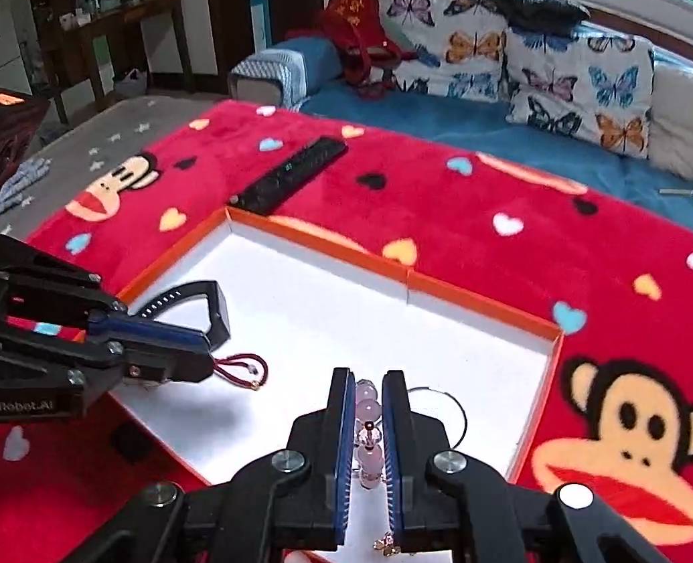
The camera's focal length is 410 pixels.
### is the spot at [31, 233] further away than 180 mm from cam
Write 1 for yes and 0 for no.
1

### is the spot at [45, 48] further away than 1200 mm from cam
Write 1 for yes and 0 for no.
1

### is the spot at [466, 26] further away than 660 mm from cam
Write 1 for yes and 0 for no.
1

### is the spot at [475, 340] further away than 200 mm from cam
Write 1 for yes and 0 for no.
1

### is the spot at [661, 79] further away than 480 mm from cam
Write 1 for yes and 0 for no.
1

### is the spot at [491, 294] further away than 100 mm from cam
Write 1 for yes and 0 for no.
1

